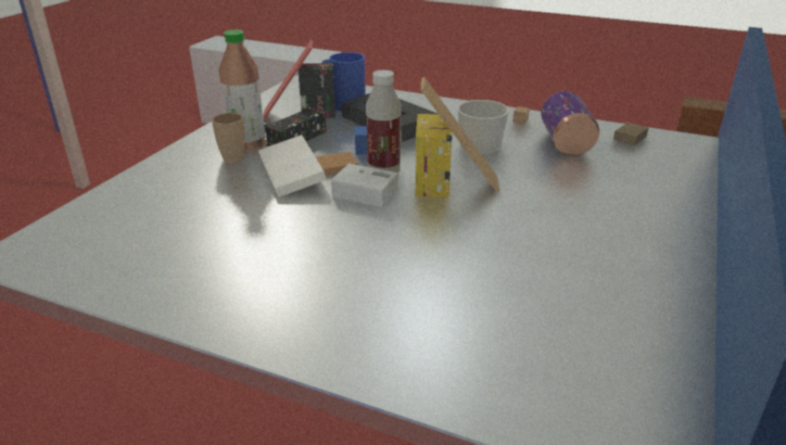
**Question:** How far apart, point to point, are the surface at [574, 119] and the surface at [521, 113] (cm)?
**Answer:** roughly 16 cm

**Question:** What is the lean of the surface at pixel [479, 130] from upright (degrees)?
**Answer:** roughly 6°

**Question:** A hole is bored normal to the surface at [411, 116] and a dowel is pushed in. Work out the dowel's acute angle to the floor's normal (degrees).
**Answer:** roughly 0°

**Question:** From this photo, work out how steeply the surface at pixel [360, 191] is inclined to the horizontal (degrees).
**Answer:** roughly 89°

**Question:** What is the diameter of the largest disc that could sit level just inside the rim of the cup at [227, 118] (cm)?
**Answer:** roughly 4 cm

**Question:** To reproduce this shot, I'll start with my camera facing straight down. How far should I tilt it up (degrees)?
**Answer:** roughly 59°

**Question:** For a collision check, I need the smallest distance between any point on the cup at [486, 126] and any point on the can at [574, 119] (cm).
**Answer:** roughly 7 cm

